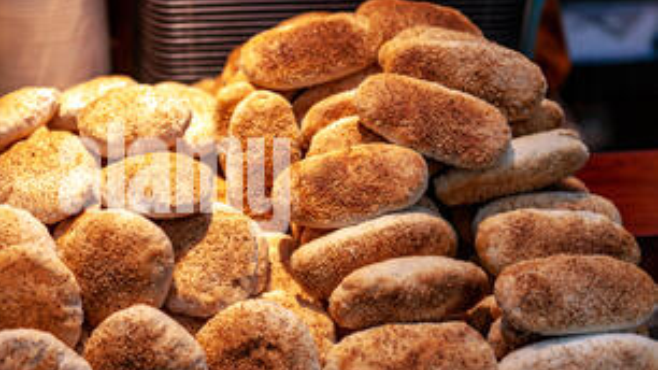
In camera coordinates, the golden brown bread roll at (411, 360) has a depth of 975 millimeters.
